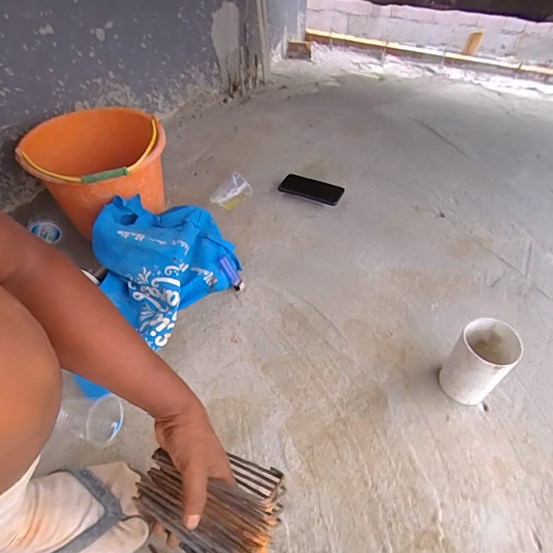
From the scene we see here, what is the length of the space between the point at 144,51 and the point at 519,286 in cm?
130.1

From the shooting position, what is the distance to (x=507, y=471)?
56.2 centimetres

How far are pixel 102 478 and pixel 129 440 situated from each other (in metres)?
0.080

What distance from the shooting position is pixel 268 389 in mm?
655

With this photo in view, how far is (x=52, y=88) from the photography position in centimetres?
98.4

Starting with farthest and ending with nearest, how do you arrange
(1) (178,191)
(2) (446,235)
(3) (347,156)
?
(3) (347,156) > (1) (178,191) > (2) (446,235)

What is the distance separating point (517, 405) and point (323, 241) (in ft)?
1.669

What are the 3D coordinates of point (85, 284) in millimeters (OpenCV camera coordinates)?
(-192, 8, 373)

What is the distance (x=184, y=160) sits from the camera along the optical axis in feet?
4.066

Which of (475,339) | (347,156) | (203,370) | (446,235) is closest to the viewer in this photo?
(475,339)

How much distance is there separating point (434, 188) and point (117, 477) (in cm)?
103.7

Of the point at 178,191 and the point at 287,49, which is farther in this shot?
the point at 287,49

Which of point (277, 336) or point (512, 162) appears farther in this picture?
point (512, 162)

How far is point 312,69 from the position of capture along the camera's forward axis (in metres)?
1.900

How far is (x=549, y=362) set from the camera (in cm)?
68.5

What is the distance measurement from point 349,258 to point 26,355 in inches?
28.72

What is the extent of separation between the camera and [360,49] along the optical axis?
2.076 meters

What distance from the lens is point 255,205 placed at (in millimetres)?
1022

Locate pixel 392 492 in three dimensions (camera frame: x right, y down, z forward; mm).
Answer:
(170, 319, 545)

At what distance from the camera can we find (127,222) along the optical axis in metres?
0.785

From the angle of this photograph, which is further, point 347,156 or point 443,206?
point 347,156

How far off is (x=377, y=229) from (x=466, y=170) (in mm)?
379

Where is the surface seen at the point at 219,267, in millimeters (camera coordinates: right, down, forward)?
(-122, -19, 786)
